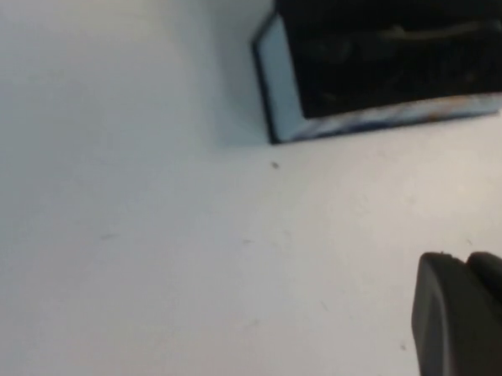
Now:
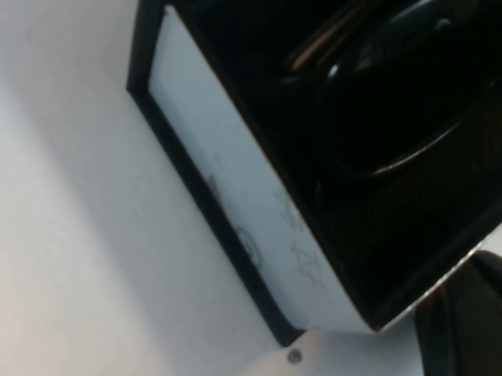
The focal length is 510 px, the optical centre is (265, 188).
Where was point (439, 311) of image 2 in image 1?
on the gripper
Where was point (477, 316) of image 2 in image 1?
on the gripper
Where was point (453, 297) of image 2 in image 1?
on the gripper
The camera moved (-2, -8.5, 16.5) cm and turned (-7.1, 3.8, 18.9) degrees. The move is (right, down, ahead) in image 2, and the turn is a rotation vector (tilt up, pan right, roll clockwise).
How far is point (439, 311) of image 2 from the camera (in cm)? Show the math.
Same point in image 1: it moves with the camera, so can't triangulate
Depth ~ 9.7 cm
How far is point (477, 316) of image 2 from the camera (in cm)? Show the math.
Same point in image 1: it moves with the camera, so can't triangulate
Depth ~ 8.4 cm
